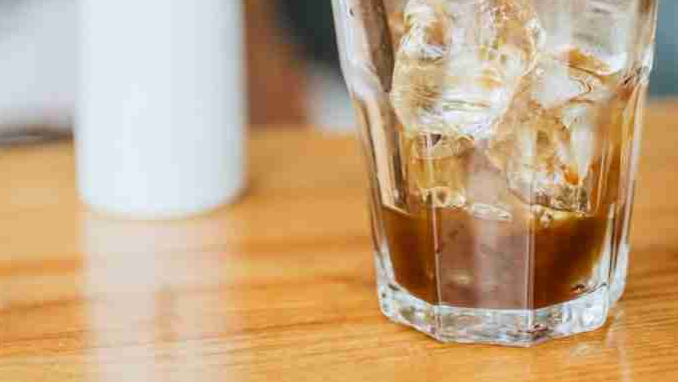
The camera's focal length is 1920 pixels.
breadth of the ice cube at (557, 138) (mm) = 28
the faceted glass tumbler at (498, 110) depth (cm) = 46
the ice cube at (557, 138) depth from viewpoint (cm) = 48
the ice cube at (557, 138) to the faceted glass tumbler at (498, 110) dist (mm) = 20
